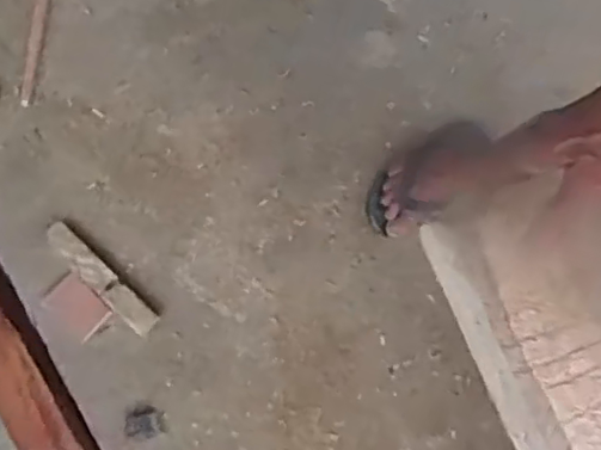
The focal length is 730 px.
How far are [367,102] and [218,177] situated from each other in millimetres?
294

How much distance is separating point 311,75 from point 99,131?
388 millimetres

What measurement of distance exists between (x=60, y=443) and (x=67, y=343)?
1.854 ft

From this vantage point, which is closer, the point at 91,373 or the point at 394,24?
the point at 91,373

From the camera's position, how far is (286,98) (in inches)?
50.61

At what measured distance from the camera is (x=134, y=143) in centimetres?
127.1

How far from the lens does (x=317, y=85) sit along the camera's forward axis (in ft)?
4.239

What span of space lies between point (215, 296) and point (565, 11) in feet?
2.570

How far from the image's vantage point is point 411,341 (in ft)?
3.895

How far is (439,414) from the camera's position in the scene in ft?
3.793

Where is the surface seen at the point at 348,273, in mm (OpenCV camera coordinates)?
(79, 81, 1213)

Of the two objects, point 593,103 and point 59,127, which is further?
point 59,127

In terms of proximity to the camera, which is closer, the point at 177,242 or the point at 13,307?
the point at 13,307

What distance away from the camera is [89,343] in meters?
1.172

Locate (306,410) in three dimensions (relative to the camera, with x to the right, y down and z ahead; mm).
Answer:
(9, 293, 1167)

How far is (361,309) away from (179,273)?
0.307 meters

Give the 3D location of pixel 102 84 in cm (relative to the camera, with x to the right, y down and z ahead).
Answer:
(-35.6, -25.3, 129.7)

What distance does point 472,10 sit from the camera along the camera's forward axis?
1.301 metres

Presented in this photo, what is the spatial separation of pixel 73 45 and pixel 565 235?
105.7cm

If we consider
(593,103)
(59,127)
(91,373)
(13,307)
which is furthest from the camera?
(59,127)

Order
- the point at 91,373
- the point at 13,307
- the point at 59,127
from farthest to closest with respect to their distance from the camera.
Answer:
1. the point at 59,127
2. the point at 91,373
3. the point at 13,307

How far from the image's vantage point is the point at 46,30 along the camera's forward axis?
4.329 feet

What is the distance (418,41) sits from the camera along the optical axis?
1.297m
